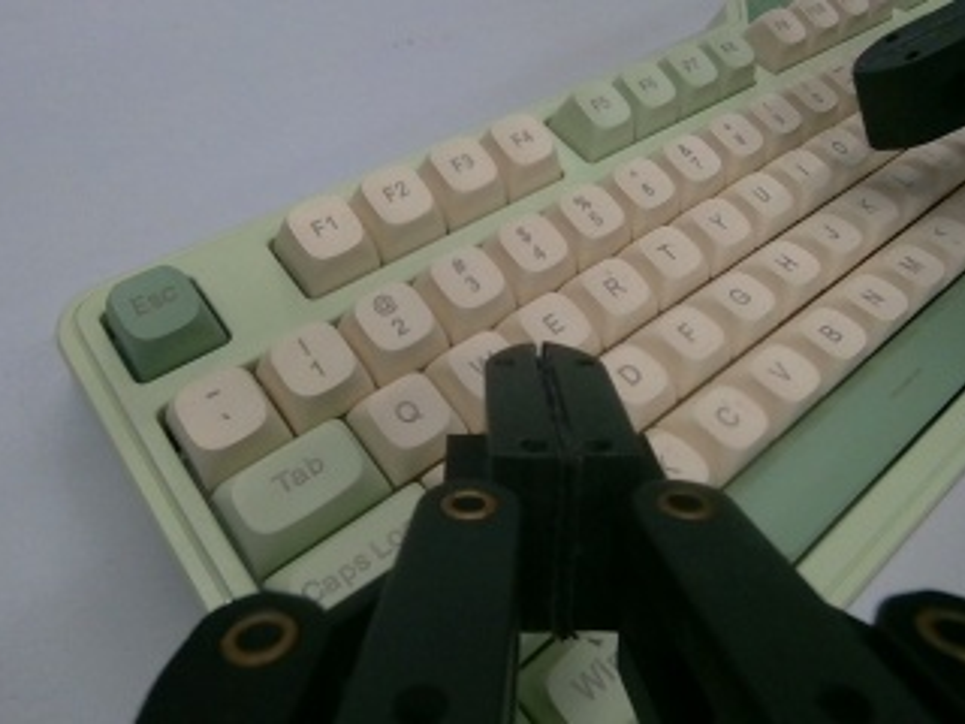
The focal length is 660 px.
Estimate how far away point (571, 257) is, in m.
0.152
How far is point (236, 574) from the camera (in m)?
0.111
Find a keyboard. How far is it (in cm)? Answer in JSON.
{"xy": [827, 294], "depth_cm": 16.2}
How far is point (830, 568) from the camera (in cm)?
12.3
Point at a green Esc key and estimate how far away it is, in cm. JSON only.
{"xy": [167, 327], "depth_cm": 12.5}
